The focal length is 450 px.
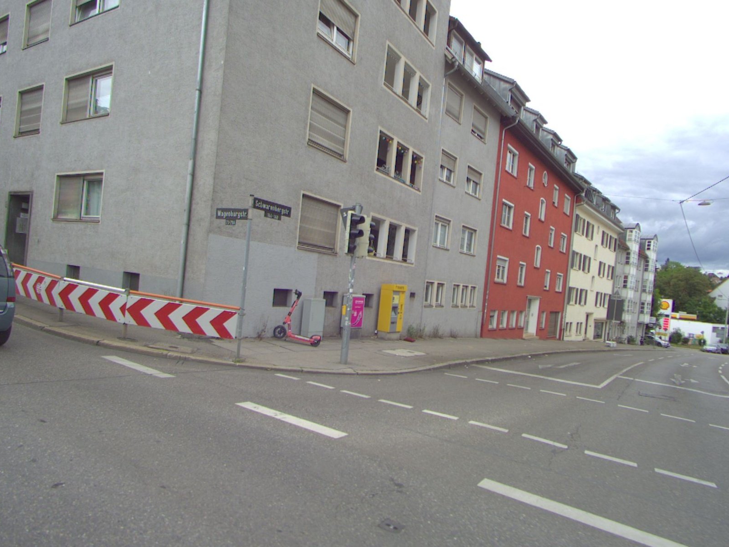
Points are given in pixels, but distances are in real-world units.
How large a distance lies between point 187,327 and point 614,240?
5142 cm

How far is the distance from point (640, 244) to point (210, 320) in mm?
65184

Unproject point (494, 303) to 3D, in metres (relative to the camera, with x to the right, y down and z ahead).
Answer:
(7.18, 1.59, 24.76)

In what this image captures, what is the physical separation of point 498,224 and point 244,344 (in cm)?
1796

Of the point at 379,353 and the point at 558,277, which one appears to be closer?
the point at 379,353

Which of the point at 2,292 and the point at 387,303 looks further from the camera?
the point at 387,303

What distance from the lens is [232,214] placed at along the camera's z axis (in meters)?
8.49

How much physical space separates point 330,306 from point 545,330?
81.0 ft

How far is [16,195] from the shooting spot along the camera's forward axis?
46.6 ft

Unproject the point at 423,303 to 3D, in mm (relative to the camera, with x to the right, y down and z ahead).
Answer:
(2446, 1200, 18463)

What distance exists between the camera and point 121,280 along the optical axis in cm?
1108

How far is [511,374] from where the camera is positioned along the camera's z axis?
12345 millimetres

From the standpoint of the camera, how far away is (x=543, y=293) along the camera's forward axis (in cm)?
3198

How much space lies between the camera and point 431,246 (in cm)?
1867

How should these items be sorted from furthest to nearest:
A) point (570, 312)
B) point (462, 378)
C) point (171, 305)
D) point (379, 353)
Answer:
point (570, 312) > point (379, 353) > point (462, 378) > point (171, 305)

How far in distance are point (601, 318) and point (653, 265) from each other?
19522mm

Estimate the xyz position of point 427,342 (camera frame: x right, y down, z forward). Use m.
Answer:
(2.45, 2.56, 17.45)

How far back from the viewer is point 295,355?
9.74 meters

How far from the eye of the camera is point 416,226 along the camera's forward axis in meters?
17.2

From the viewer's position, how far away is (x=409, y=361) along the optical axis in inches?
452

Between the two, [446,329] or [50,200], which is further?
[446,329]

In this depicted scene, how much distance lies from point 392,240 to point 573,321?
29060 mm

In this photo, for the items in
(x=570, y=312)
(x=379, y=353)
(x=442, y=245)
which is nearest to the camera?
(x=379, y=353)
